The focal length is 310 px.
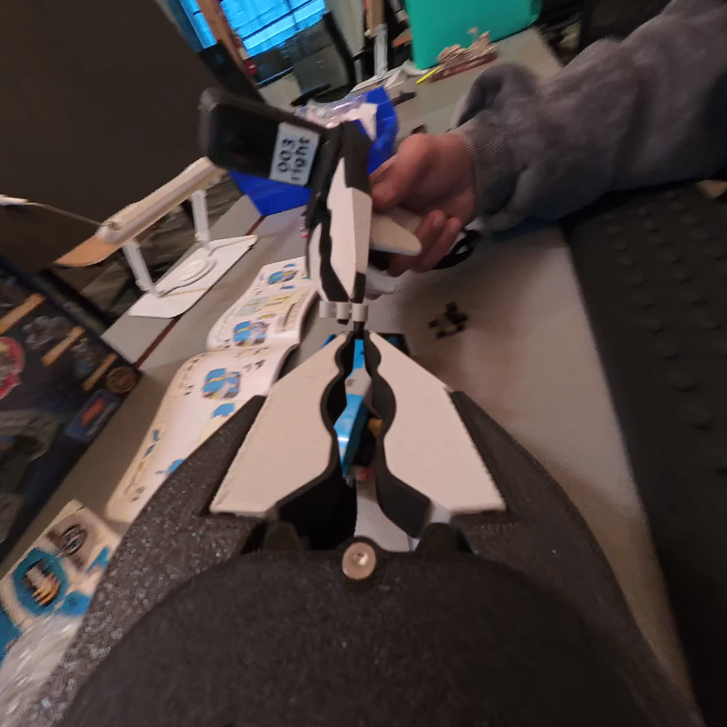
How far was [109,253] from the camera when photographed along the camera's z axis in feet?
1.231

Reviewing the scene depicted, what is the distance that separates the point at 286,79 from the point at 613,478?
20.357 ft

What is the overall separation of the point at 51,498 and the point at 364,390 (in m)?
0.340

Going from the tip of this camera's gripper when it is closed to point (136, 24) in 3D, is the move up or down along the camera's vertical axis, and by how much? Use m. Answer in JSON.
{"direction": "up", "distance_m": 0.454}

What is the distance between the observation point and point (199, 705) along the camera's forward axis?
0.124 ft

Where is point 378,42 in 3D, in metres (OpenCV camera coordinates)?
(0.063, -1.383, 1.316)

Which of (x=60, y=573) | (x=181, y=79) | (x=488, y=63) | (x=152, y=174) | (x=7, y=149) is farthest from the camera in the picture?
(x=488, y=63)

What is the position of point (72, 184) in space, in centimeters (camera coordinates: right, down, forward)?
(-33.4, -20.6, 35.0)

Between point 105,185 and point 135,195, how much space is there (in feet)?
0.098

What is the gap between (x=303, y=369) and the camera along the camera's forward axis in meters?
0.107

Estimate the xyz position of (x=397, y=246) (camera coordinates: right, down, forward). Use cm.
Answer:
(2.0, -6.9, 18.0)

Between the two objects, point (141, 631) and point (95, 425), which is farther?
point (95, 425)

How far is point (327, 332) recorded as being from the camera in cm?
32.2

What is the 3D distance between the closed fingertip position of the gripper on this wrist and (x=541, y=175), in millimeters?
219

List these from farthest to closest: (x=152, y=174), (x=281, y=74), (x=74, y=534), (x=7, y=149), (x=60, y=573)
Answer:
(x=281, y=74) → (x=152, y=174) → (x=7, y=149) → (x=74, y=534) → (x=60, y=573)

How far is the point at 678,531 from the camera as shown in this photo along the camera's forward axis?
0.131m

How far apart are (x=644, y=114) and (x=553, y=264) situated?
117mm

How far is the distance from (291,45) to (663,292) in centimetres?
694.9

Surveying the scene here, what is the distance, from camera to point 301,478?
6.9cm

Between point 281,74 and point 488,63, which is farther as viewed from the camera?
point 281,74

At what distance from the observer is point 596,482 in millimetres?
162

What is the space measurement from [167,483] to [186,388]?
276mm

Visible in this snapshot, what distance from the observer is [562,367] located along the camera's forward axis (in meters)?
0.210

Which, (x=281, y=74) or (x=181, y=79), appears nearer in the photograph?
(x=181, y=79)

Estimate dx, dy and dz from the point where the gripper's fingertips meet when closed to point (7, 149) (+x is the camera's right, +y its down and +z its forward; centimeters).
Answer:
(-37.2, -21.0, 16.6)

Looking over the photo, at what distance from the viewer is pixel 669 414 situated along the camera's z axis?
15.4 centimetres

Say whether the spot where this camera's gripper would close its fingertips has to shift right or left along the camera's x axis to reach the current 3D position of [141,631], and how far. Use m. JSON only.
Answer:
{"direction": "left", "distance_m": 0.032}
